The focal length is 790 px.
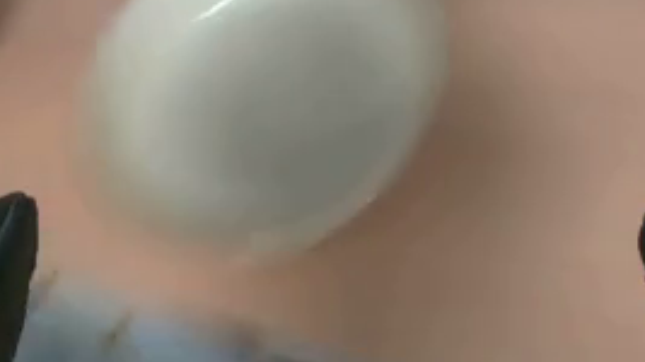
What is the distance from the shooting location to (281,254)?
1.038 feet

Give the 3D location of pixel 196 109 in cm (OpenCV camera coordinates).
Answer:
(-5.6, -3.2, 35.6)

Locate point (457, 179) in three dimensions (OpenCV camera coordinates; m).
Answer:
(0.054, 0.000, 0.321)

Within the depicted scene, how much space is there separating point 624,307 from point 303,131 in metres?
0.146

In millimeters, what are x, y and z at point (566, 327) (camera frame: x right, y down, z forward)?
(88, 53, 287)

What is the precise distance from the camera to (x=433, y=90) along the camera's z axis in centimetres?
33.9

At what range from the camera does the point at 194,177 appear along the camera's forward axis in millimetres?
341

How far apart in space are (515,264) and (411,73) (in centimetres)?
9.5

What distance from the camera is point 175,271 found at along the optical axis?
322 mm

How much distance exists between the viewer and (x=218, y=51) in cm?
36.7

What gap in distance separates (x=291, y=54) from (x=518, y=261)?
0.138m

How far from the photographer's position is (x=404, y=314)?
11.75 inches

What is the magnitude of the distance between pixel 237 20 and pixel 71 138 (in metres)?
0.095

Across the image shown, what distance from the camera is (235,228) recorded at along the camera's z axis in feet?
1.064

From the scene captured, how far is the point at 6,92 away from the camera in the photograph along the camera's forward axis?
15.09 inches

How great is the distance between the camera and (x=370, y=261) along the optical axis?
0.311 meters

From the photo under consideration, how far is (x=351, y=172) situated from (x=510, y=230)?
6.8cm

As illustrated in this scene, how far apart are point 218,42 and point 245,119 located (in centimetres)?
4.3
